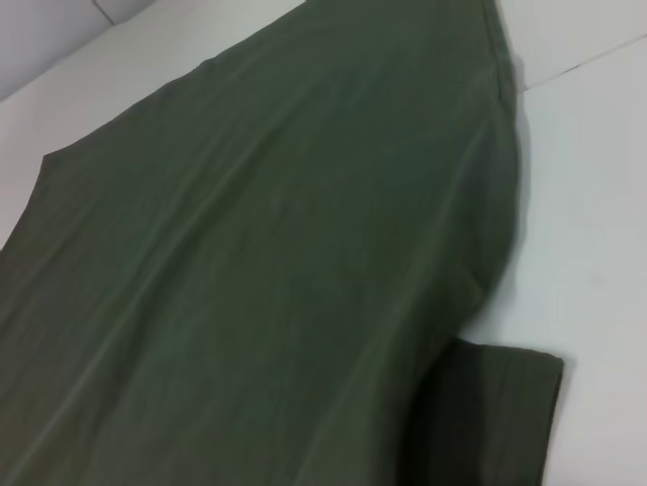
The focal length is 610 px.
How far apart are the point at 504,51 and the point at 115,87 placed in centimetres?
54.4

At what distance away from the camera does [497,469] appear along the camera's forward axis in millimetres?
218

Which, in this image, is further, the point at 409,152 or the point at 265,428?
the point at 409,152

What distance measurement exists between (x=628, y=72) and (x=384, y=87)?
161 millimetres

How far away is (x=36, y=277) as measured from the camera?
0.538 metres

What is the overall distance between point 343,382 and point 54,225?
42.5 centimetres

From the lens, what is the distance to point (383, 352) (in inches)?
10.78

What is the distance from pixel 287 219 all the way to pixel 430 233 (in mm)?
110

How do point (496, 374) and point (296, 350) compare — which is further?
point (296, 350)

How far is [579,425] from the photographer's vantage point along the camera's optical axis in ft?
0.704

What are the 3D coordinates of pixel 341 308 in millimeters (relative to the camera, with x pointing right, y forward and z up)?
(6, 307, -31)

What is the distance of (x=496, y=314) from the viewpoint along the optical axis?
0.261 metres

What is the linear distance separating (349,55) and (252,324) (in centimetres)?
24.5

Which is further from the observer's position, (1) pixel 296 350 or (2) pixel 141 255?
(2) pixel 141 255

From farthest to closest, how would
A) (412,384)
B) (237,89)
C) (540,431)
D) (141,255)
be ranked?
(237,89) → (141,255) → (412,384) → (540,431)

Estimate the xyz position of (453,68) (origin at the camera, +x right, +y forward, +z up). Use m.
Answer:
(0.079, 0.390, 0.112)

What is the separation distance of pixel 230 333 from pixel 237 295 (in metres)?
0.028

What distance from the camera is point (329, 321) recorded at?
30.6 cm

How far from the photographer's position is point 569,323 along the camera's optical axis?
0.240m

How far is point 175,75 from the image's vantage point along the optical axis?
2.208ft

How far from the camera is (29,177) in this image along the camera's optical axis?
0.727m

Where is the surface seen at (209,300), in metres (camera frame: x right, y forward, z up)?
(-0.073, 0.375, -0.033)

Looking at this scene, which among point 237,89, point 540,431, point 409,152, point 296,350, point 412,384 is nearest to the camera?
point 540,431
